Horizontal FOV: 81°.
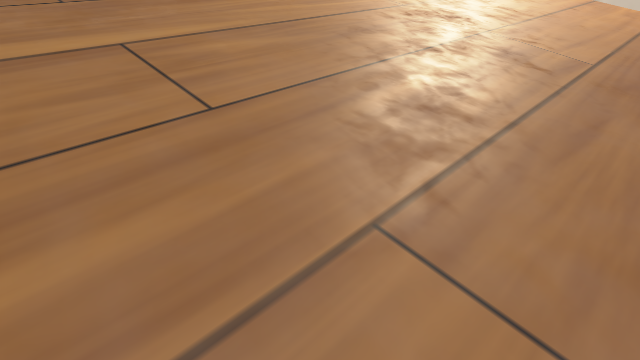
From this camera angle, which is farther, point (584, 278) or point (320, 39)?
point (320, 39)

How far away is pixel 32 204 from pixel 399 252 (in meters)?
0.15

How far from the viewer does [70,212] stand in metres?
0.15

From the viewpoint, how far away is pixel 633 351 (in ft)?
0.44

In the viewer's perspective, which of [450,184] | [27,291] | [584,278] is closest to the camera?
[27,291]

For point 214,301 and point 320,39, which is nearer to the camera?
point 214,301

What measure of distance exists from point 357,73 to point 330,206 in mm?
173

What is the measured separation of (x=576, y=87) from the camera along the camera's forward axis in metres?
0.35

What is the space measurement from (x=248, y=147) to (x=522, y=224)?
0.14 m

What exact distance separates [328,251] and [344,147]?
8.1cm

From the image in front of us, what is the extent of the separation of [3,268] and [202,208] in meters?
0.07

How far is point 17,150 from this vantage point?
180mm

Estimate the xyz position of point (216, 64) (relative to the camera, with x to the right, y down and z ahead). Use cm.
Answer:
(-8.0, -9.0, 29.1)

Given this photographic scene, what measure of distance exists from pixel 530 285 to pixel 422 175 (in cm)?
7.5

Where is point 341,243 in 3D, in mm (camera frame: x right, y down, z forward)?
(9, 27, 157)

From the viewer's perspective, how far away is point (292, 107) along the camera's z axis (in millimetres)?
250

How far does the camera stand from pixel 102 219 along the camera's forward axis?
0.15m

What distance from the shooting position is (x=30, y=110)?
20.8cm

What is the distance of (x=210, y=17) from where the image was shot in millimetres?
386

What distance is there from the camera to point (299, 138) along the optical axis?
220 millimetres

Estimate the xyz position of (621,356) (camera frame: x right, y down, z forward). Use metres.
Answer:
(0.105, 0.062, 0.131)

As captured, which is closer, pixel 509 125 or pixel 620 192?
pixel 620 192

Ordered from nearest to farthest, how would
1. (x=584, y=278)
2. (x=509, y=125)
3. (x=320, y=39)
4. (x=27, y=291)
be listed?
(x=27, y=291) → (x=584, y=278) → (x=509, y=125) → (x=320, y=39)
